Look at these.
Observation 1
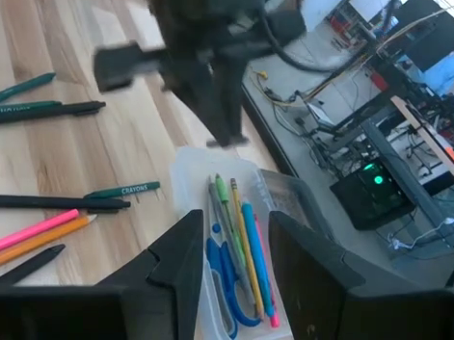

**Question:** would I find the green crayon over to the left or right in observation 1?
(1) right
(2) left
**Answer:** 2

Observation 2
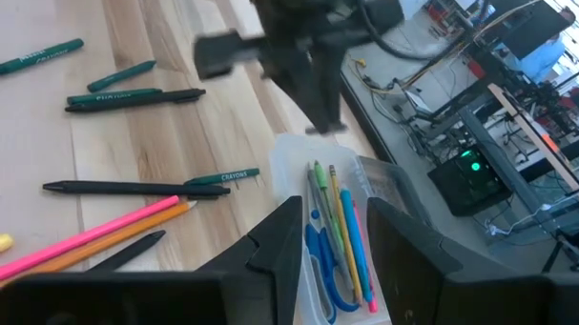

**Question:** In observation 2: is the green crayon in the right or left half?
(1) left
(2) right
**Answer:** 1

